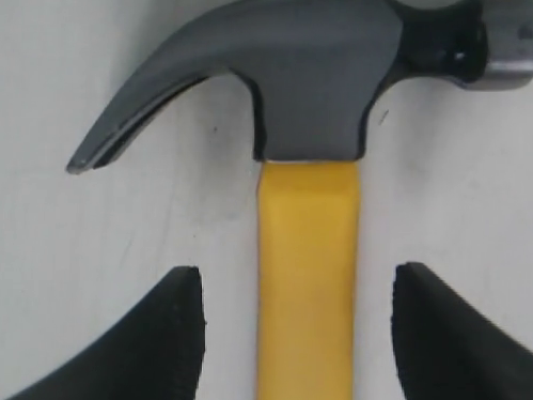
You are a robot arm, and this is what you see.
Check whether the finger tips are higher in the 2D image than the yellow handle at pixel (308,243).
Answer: no
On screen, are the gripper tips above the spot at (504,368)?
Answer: yes
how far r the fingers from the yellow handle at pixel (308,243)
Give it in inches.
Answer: 0.5 inches
